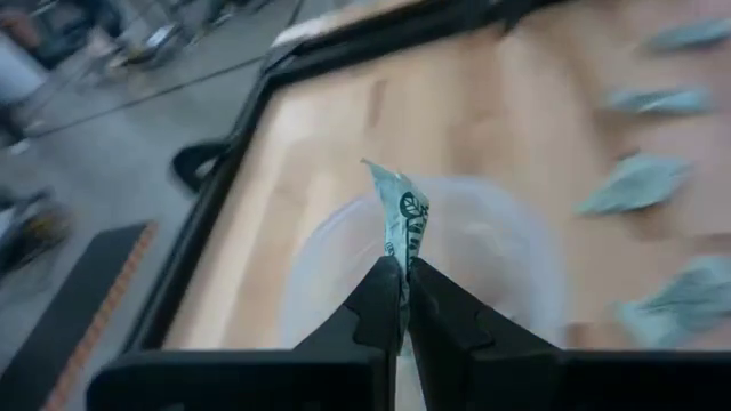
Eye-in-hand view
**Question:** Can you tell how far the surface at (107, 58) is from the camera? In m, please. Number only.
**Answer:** 3.65

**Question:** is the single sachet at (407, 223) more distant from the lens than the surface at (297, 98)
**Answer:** No.

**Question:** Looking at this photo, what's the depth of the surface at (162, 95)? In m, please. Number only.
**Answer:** 3.08

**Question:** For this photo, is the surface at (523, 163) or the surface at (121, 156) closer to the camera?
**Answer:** surface at (523, 163)

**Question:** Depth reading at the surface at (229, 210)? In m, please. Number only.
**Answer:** 0.35

